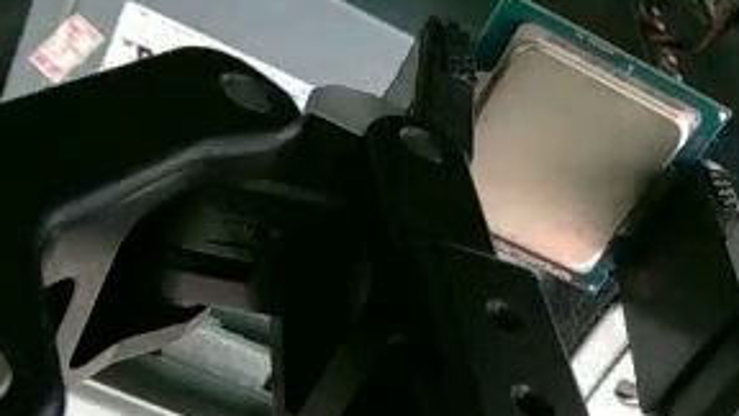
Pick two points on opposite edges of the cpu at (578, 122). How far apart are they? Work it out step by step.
Physical size ≈ 3.4 cm
Edge pixels: (513, 245), (618, 50)
Size in pixels = √((618 - 513)² + (245 - 50)²) = 221 px
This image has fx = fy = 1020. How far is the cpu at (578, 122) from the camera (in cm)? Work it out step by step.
Depth = focal length × physical size / size in pixels = 1020 × 3.4 / 221 = 15.7 cm
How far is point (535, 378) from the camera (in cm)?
8.3
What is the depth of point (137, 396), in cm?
45.9
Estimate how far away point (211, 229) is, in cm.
10.4
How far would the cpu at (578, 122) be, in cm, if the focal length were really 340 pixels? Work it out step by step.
Depth = focal length × physical size / size in pixels = 340 × 3.4 / 221 = 5.2 cm
